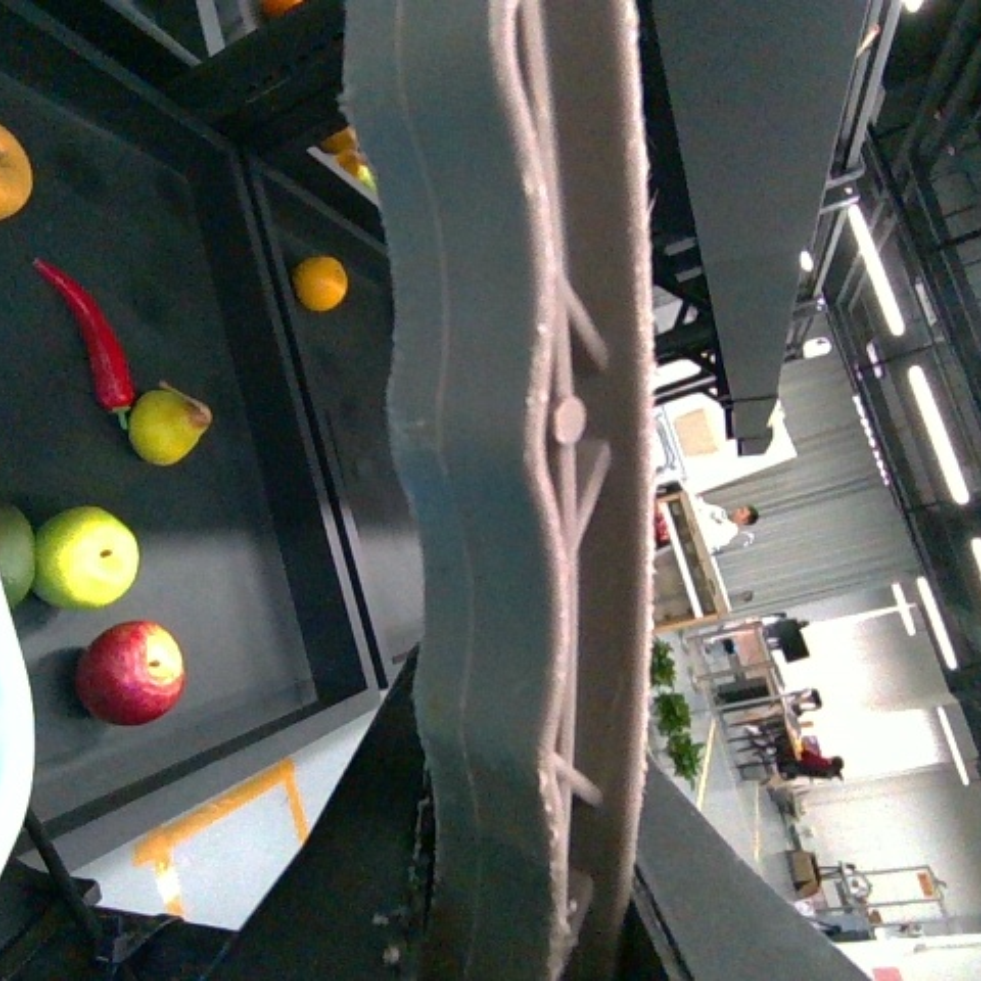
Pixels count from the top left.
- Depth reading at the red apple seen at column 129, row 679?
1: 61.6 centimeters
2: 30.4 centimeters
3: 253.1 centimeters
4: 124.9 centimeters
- 1
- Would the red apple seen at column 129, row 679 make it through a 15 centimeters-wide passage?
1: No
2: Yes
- 2
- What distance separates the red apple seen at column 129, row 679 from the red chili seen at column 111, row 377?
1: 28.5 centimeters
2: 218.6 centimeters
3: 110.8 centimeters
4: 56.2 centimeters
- 1
